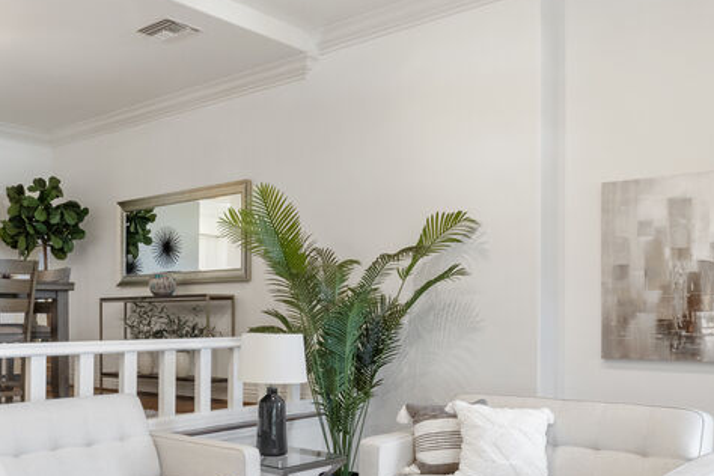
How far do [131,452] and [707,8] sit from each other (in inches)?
131

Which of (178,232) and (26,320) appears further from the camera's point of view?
(178,232)

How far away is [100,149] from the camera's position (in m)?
6.79

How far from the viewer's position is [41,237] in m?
6.49

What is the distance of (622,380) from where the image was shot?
4228 mm

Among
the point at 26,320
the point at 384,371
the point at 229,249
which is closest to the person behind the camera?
the point at 26,320

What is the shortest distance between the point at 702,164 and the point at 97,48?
11.3ft

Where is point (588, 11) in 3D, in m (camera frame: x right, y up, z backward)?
(1.11, 1.13, -4.52)

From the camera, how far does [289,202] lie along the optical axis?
5398mm

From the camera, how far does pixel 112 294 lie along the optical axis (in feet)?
21.8

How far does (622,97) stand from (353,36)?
5.36ft

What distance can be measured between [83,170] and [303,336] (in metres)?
3.73

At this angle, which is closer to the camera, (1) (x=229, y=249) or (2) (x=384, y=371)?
(2) (x=384, y=371)

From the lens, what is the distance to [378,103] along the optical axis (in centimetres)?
505

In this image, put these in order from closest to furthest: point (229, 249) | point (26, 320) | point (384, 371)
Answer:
point (26, 320), point (384, 371), point (229, 249)

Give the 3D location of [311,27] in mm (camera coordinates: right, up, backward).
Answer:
(-330, 1316, -5213)

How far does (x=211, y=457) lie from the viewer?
3.05 meters

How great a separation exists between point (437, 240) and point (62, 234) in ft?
11.7

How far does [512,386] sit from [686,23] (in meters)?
1.90

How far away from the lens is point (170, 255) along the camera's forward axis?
620cm

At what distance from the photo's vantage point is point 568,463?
3.39m

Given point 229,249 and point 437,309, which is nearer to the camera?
point 437,309

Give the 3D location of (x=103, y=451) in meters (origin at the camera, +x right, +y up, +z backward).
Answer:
(-1.01, -0.86, -2.98)
